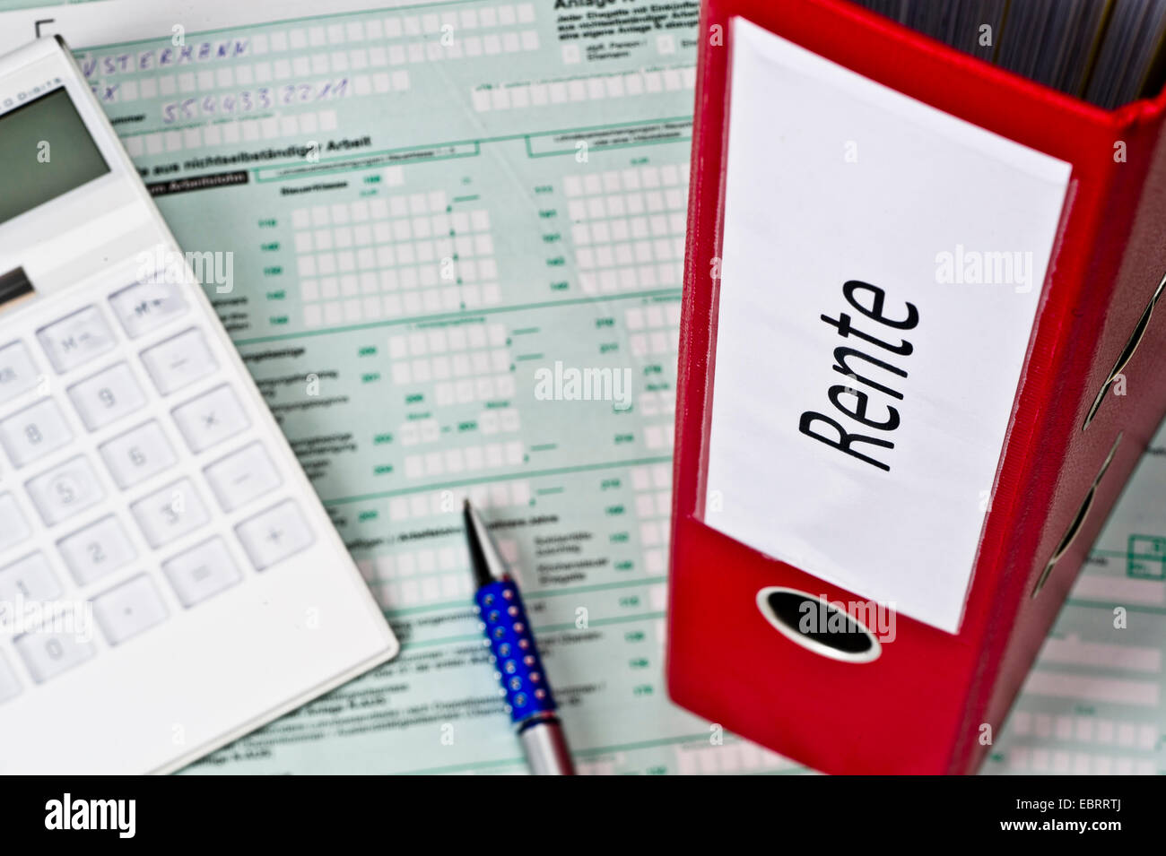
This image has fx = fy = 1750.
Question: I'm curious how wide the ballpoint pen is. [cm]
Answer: 1.1 centimetres.

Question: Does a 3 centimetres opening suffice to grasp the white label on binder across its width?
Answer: Nope.

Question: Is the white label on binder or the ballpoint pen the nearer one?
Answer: The white label on binder.

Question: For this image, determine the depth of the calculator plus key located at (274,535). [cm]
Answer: 44.2 centimetres.

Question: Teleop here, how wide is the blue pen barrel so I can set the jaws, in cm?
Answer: 1.0 centimetres.

